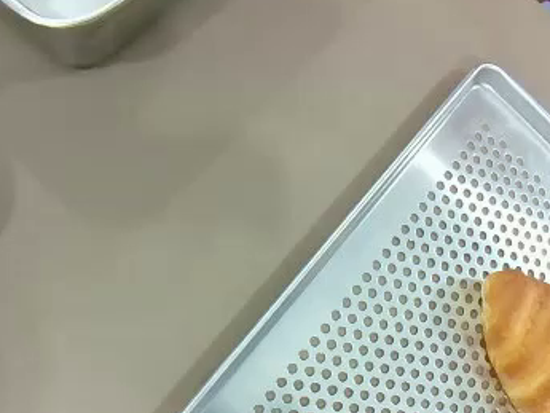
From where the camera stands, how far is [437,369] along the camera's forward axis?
0.885ft

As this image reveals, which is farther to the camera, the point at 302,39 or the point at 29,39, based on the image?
the point at 302,39

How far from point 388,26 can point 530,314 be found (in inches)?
6.93

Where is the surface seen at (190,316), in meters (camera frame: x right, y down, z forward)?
(-0.039, 0.050, 0.258)

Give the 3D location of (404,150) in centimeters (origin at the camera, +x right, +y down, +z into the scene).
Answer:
(6.4, -2.9, 28.3)

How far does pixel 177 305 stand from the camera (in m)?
0.259

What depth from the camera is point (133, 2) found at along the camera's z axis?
0.242 meters

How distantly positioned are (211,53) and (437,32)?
13.3 centimetres

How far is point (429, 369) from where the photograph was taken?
269 millimetres

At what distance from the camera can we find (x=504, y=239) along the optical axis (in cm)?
29.4

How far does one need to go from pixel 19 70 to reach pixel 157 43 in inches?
2.86

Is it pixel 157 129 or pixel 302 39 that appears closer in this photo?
pixel 157 129

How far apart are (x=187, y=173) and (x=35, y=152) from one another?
7.6 centimetres

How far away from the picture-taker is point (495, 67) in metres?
0.307

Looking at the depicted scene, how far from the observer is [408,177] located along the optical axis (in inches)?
11.48

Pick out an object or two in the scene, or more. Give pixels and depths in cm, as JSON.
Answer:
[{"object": "perforated metal tray", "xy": [392, 337], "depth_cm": 27.0}]

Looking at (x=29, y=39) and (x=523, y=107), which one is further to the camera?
(x=523, y=107)

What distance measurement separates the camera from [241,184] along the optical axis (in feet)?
0.913
